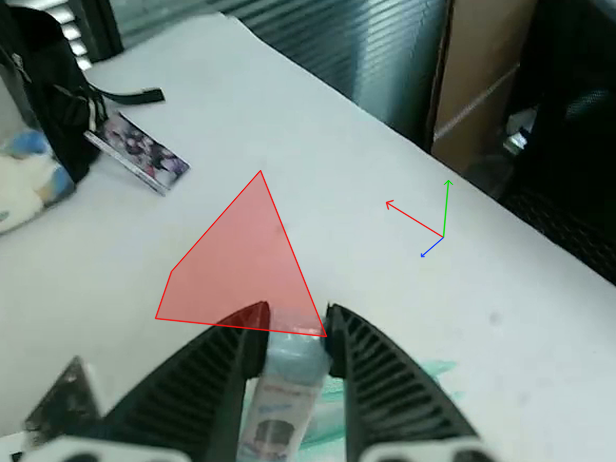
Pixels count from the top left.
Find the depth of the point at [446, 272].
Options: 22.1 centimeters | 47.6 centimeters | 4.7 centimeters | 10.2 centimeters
47.6 centimeters
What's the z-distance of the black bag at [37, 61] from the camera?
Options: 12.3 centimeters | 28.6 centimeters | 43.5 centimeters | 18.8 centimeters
43.5 centimeters
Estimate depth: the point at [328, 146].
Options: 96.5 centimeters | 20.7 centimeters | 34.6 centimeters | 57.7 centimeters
57.7 centimeters
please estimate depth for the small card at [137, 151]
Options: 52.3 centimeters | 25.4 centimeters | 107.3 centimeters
52.3 centimeters
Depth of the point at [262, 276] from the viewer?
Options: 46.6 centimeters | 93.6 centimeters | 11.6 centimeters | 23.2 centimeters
46.6 centimeters
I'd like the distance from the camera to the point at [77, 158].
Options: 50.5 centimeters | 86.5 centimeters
50.5 centimeters
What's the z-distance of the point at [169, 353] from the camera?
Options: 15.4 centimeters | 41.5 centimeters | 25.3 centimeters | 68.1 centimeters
41.5 centimeters
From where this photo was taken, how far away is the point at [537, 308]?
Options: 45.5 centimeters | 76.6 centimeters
45.5 centimeters
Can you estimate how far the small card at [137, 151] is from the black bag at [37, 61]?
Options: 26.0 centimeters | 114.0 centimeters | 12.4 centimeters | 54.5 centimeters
12.4 centimeters
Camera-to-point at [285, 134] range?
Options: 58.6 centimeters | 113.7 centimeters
58.6 centimeters
